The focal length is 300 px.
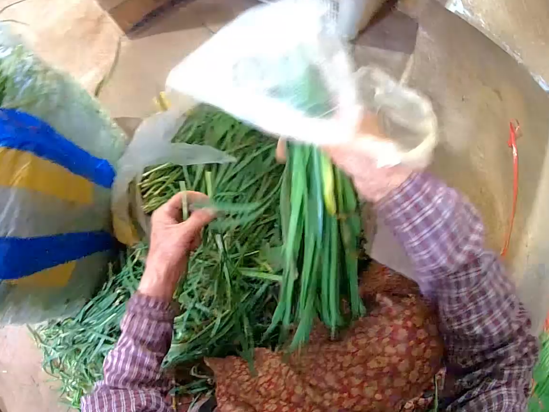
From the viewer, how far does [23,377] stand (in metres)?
0.628

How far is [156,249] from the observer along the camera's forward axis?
342mm

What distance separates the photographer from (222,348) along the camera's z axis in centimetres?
50.1

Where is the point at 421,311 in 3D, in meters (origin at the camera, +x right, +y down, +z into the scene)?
(0.170, 0.112, 0.286)

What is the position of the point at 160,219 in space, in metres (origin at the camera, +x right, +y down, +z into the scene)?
(-0.146, 0.017, 0.361)

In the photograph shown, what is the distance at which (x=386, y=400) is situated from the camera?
25.8 cm

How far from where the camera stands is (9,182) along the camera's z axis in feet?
0.841

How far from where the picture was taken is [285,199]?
24.7 cm

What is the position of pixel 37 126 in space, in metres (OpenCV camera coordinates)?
(-0.318, -0.117, 0.297)

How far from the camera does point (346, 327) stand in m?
0.334

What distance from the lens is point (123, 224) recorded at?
57.5 centimetres

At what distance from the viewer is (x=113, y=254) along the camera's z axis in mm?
578

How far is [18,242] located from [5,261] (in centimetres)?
3.4
